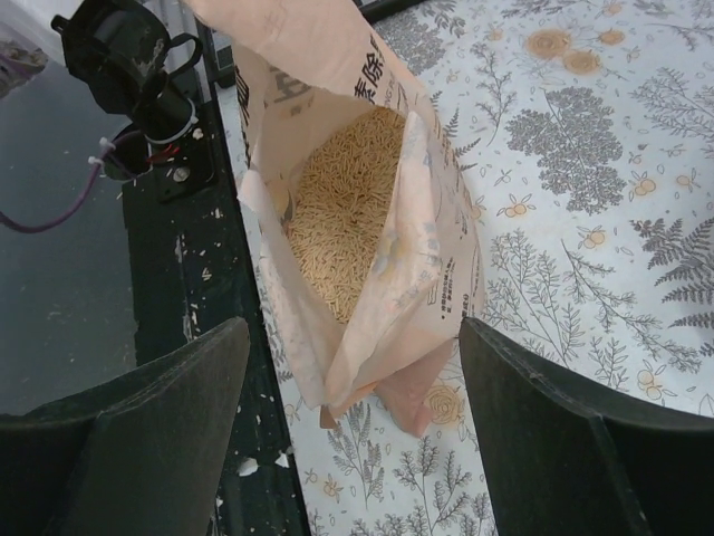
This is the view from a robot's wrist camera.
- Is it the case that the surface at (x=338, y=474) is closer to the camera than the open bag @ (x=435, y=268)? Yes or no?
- no
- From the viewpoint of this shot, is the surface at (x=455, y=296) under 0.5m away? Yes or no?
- yes
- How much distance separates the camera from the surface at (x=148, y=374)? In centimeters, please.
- Its depth is about 9.5cm.
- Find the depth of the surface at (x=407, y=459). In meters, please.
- Estimated at 0.299m.
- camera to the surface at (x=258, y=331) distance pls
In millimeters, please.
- Its depth is about 373mm.
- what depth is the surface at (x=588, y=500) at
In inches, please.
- I'd say 2.7in.
